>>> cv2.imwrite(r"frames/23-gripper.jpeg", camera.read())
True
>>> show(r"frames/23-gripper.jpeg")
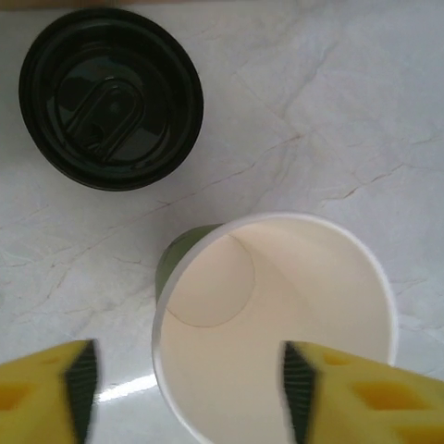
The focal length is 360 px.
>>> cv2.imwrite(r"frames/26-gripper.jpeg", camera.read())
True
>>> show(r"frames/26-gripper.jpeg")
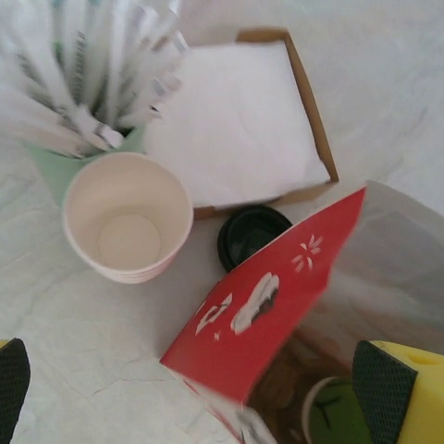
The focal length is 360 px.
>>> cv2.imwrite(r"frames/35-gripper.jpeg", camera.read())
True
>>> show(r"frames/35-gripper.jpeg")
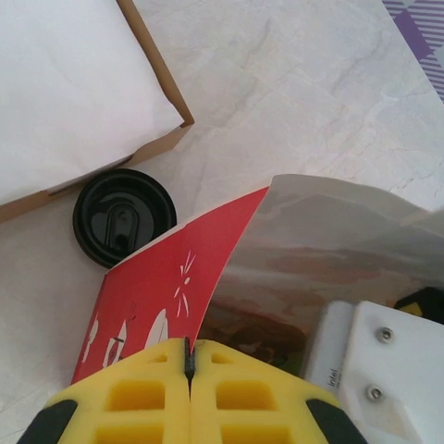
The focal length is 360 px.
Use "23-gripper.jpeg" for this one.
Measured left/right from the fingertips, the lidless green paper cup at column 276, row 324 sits 2.0 inches to the right.
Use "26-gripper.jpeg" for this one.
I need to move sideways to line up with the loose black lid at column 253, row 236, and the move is 2.8 inches to the right.
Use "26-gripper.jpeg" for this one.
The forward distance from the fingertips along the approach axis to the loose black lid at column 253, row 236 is 11.2 inches.
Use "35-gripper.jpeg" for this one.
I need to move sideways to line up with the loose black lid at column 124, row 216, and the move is 2.3 inches to the left.
